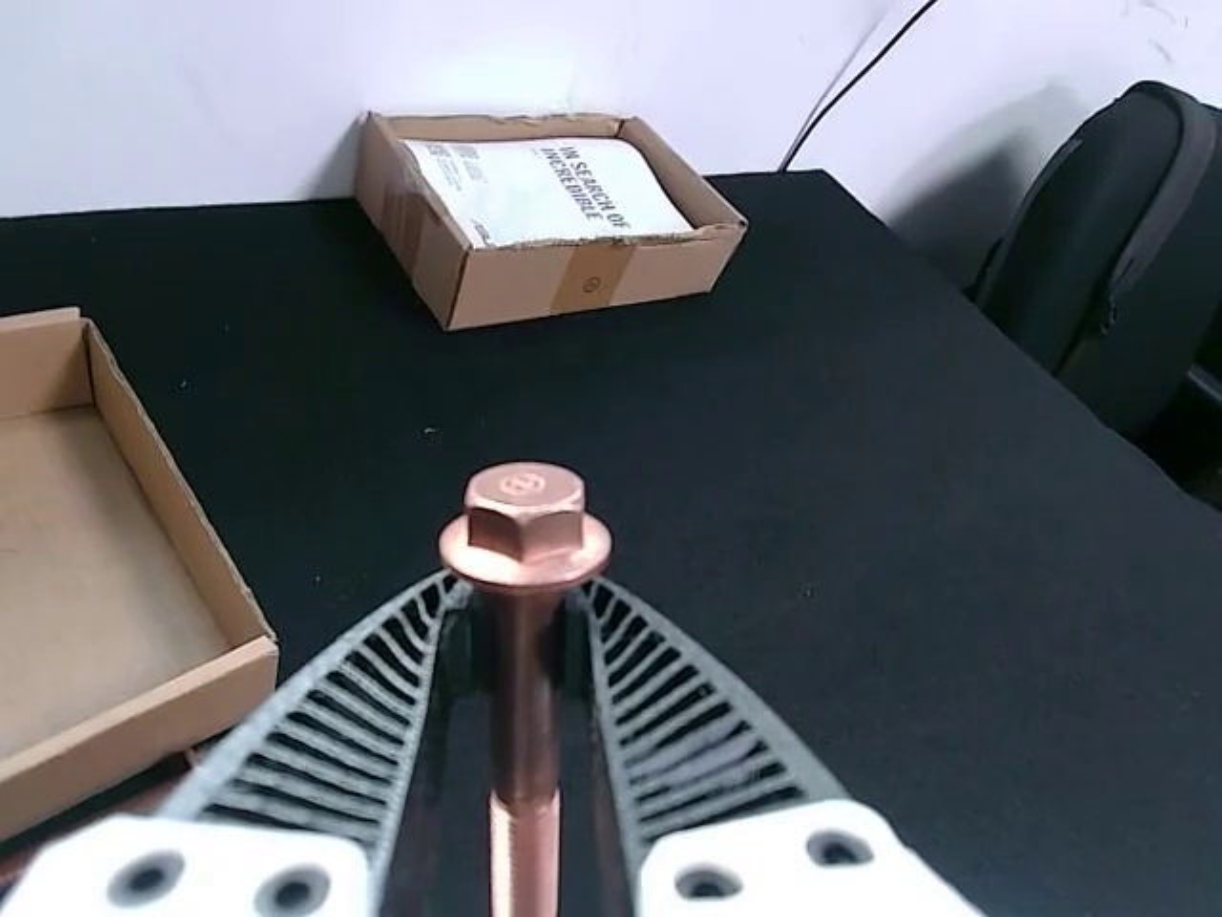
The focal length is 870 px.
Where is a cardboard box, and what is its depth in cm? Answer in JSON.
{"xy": [468, 285], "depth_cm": 41.0}
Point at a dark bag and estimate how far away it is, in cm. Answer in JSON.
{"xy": [1142, 172], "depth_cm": 68.5}
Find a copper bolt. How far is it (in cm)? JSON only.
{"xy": [524, 543], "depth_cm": 11.3}
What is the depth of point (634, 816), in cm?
8.1
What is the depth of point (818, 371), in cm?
52.6
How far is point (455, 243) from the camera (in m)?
0.40
